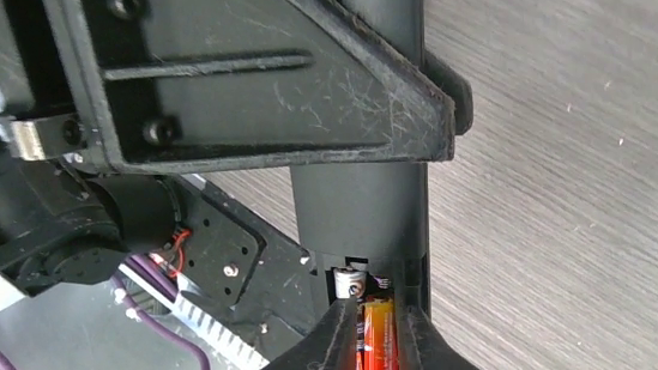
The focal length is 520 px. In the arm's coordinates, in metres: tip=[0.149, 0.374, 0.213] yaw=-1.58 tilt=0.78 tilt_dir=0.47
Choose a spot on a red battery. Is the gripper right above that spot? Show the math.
Red battery: at (381, 327)
Spot straight below the gripper: (382, 310)
Gap right in the image: about -0.001 m
Gap up in the image: about -0.005 m
Image right, in the arm's axes = (cos(yaw), sin(yaw)) = (cos(-1.58), sin(-1.58)) = (-0.009, -1.000)
Image up, in the arm's axes = (-sin(yaw), cos(yaw)) = (1.000, -0.009)
Move = gap right * image right + gap up * image up = -0.001 * (-0.009, -1.000) + (-0.005) * (1.000, -0.009) = (-0.005, 0.001) m
Target = tip + move = (0.149, 0.374) + (-0.005, 0.001) = (0.144, 0.375) m
Distance to move = sqrt((-0.005)^2 + 0.001^2) = 0.005 m
Lined up (within 0.02 m)? 0.005 < 0.02, so yes
